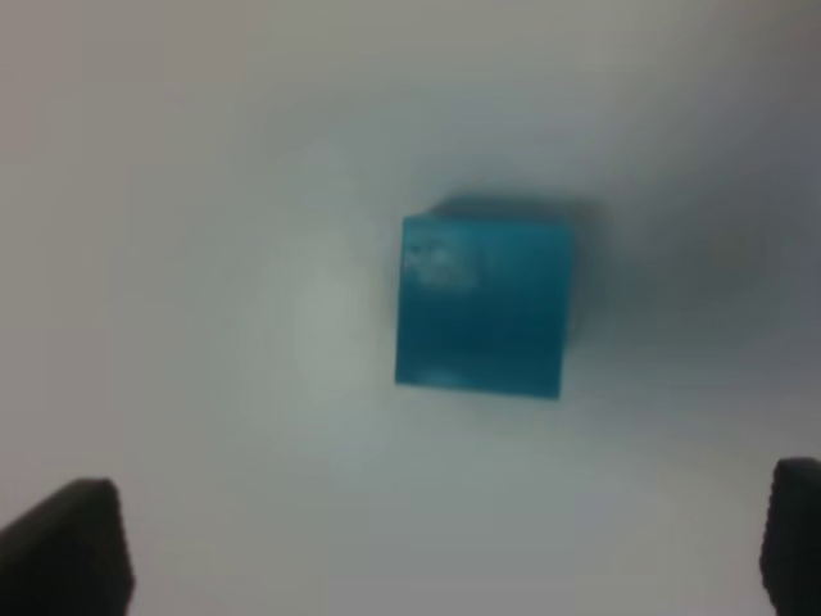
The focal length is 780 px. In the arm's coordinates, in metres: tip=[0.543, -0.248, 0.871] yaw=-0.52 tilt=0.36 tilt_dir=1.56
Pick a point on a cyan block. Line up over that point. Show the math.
Cyan block: at (485, 281)
Spot straight below the gripper: (478, 374)
Offset right in the image: about 0.004 m
Offset up in the image: about 0.031 m
Image right, in the arm's axes = (cos(yaw), sin(yaw)) = (cos(-0.52), sin(-0.52)) = (0.868, -0.497)
Image up, in the arm's axes = (-sin(yaw), cos(yaw)) = (0.497, 0.868)
Move = offset right * image right + offset up * image up = 0.004 * (0.868, -0.497) + 0.031 * (0.497, 0.868) = (0.019, 0.025) m
New position = tip + move = (0.543, -0.248) + (0.019, 0.025) = (0.562, -0.223) m
Distance to move = sqrt(0.019^2 + 0.025^2) = 0.031 m
Lined up before moving (within 0.02 m)? 0.031 >= 0.02, so no
